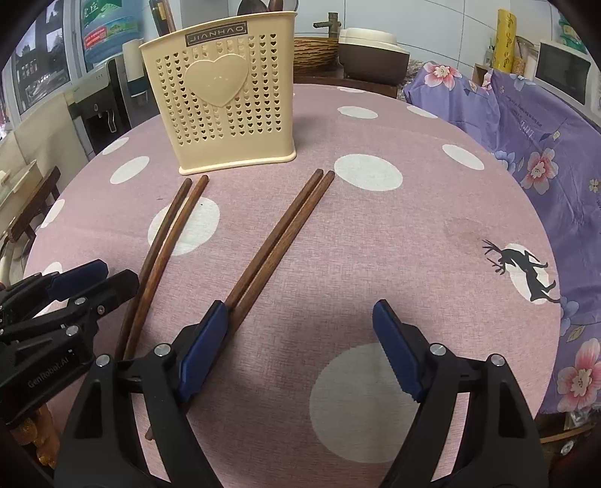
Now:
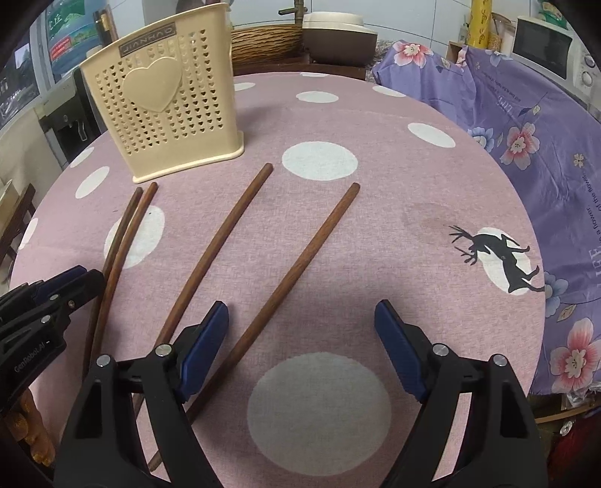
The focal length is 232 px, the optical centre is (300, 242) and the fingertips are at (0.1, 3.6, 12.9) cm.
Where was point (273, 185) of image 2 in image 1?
[329, 191]
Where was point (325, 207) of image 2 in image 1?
[378, 214]
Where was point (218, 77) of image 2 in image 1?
[283, 81]
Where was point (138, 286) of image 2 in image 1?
[190, 274]
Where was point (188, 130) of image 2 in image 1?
[246, 128]
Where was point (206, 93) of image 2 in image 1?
[269, 95]
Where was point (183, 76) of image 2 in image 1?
[249, 76]
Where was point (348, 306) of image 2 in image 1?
[403, 303]
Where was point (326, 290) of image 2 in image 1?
[385, 287]
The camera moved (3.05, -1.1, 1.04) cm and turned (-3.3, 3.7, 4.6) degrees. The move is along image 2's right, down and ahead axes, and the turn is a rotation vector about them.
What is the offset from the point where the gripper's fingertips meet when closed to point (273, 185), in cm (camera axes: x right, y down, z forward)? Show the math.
Same point in image 1: (329, 191)
Lens distortion: small
With the camera's turn undone = (329, 191) rotated by (3.3, -3.7, -4.6) degrees = (309, 176)
Shift in x = 309 - 273 = 36 px
Pixels from centre = 309 - 300 = 9 px
Depth = (focal length * move right - pixels from centre * move ahead) / shift = (232 * 3.05 - 9 * 1.04) / 36 = (707.6 - 9.36) / 36 = 698.24 / 36 = 19.4 cm
Right of the camera = (x - centre x) * depth / focal length = (273 - 300) * 19.4 / 232 = -2.3 cm
Down from the camera = (y - centre y) * depth / focal length = (185 - 242) * 19.4 / 232 = -4.8 cm
From the fingertips = (right, down, depth) - fingertips = (-2.3, -4.8, 19.4) - (0.1, 3.6, 12.9) = (-2.4, -8.4, 6.5) cm
If I closed now, would that point be between the fingertips? no
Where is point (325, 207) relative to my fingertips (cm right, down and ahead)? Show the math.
Same point in image 1: (378, 214)
Lens distortion: too large to triangulate
Estimated depth ~ 16.9 cm
Right of the camera = (x - centre x) * depth / focal length = (325 - 300) * 16.9 / 232 = 1.8 cm
Down from the camera = (y - centre y) * depth / focal length = (207 - 242) * 16.9 / 232 = -2.5 cm
From the fingertips = (right, down, depth) - fingertips = (1.8, -2.5, 16.9) - (0.1, 3.6, 12.9) = (1.7, -6.1, 4.0) cm
If I closed now, would that point be between the fingertips? no
